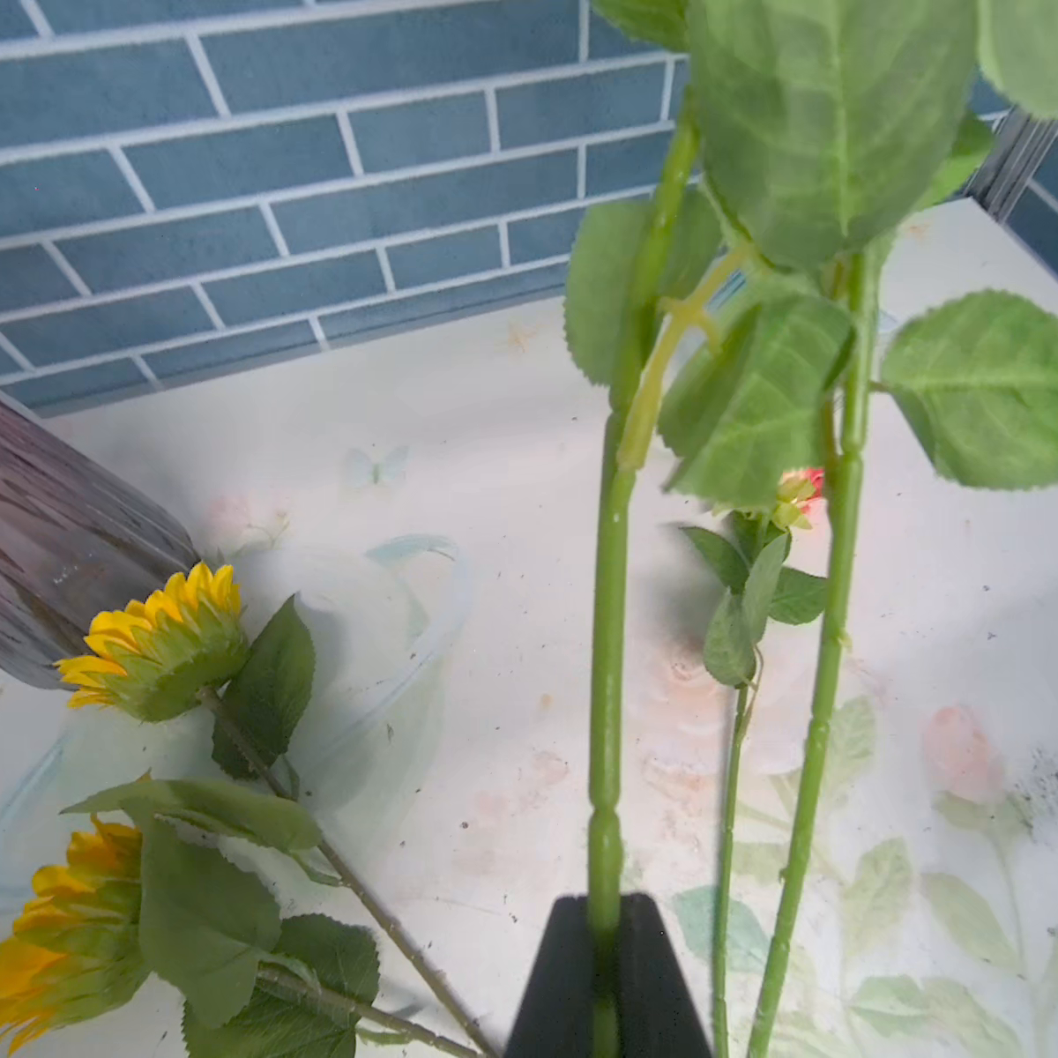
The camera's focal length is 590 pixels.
In photo terms, if a rope tied to the yellow sunflower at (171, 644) is pulled leftwards, does the yellow sunflower move away from the centre or toward the centre?
away from the centre
If something struck the yellow sunflower on its right as seen in the photo, would the yellow sunflower move toward the middle or the edge of the frame?
the edge
